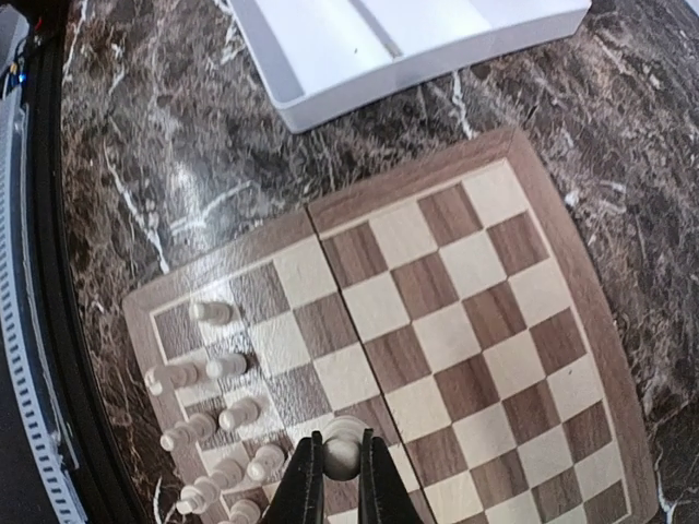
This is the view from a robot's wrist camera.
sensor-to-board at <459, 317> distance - 19.4 cm.
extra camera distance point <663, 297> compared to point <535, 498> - 2.7 cm.
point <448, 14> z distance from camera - 24.9 cm.
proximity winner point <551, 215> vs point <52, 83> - Point <551, 215>.
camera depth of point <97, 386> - 24.5 cm.
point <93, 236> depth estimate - 26.6 cm.
